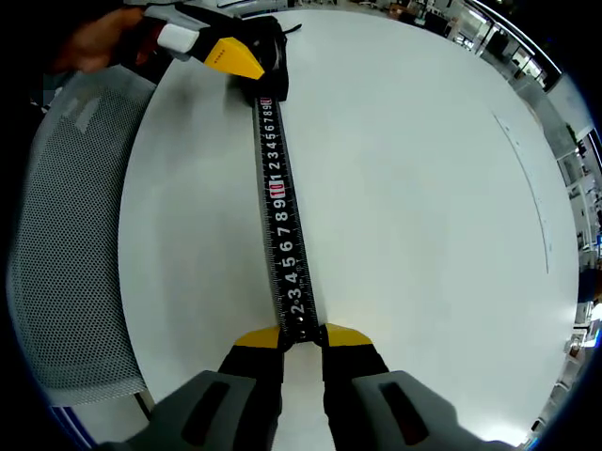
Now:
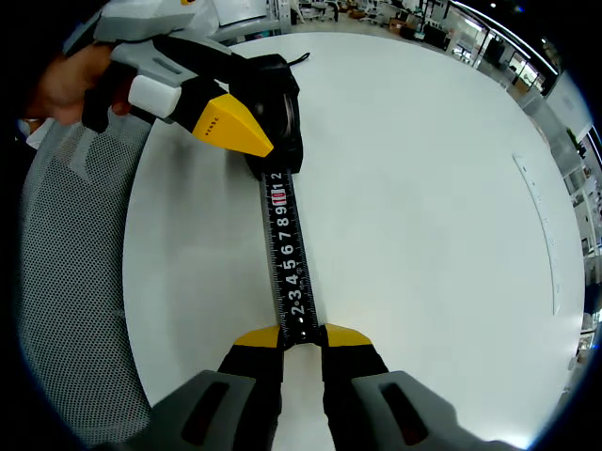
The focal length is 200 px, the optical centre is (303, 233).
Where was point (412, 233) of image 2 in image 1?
[385, 145]
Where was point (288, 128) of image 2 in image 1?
[276, 63]
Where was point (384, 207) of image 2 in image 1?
[358, 125]
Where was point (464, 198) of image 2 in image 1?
[437, 130]
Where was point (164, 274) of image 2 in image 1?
[161, 187]
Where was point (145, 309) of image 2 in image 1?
[138, 223]
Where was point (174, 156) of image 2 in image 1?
[179, 101]
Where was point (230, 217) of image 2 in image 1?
[226, 133]
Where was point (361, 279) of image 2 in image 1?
[338, 175]
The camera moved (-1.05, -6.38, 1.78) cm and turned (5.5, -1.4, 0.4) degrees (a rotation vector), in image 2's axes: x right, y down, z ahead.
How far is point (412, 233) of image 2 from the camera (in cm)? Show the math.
Same point in image 1: (385, 145)
Lens distortion: too large to triangulate
Estimated depth: about 14.3 cm
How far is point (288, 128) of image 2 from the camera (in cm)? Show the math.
Same point in image 1: (276, 63)
Lens distortion: too large to triangulate
Estimated depth: about 11.7 cm
